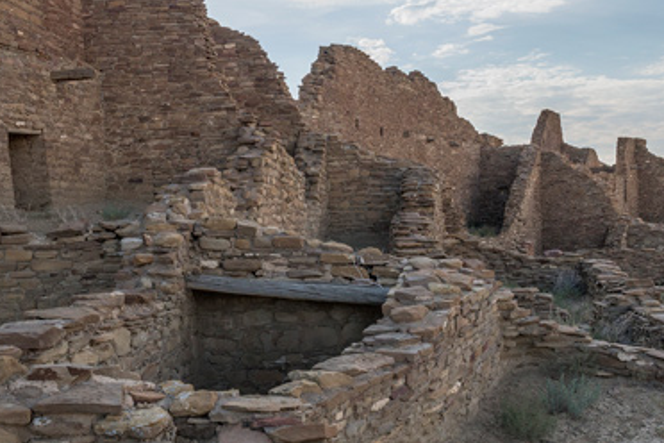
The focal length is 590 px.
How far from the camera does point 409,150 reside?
17527 millimetres

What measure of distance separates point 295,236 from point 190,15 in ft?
18.5

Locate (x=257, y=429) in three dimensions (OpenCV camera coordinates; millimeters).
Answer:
(-420, 1177, 3256)

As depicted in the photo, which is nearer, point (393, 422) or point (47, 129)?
point (393, 422)

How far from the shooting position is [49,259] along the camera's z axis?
6344 mm

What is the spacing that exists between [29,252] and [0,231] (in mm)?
395

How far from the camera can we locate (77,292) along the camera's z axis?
6.40 metres

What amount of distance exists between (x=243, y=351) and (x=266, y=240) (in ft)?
4.04

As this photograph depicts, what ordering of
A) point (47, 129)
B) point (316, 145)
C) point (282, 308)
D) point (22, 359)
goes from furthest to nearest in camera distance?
point (316, 145) > point (47, 129) > point (282, 308) > point (22, 359)

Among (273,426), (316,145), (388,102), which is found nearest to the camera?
(273,426)

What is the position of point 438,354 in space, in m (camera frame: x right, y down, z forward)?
(0.91, 1.15, 5.05)

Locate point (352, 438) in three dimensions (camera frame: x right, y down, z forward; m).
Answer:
(0.14, 1.47, 3.92)

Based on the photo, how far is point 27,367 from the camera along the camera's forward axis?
3.55 m

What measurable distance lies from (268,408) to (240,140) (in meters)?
7.11

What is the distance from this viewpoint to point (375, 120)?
1603 cm

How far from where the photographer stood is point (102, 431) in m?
2.98

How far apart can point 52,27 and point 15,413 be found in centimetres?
811

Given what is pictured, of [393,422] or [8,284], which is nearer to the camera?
[393,422]

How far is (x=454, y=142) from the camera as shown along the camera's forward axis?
19165mm

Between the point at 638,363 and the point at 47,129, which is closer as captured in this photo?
the point at 638,363

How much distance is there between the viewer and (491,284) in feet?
23.8

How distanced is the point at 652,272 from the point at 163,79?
11.0m

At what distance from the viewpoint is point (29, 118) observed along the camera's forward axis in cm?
880
